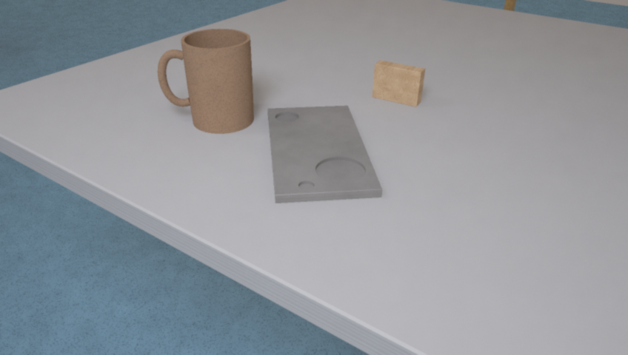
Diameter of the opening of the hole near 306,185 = 16 mm
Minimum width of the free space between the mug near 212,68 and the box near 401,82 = 170 mm
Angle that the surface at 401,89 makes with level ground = 90 deg
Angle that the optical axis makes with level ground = 32 deg
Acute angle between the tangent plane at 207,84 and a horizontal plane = 89 deg
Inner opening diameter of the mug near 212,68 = 72 mm
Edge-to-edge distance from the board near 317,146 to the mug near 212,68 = 18 mm
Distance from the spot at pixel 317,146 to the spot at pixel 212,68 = 145 mm
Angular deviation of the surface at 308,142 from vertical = 90 deg
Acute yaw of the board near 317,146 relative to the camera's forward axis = 7 deg
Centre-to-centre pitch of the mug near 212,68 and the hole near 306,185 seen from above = 195 mm
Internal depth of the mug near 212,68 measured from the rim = 97 mm
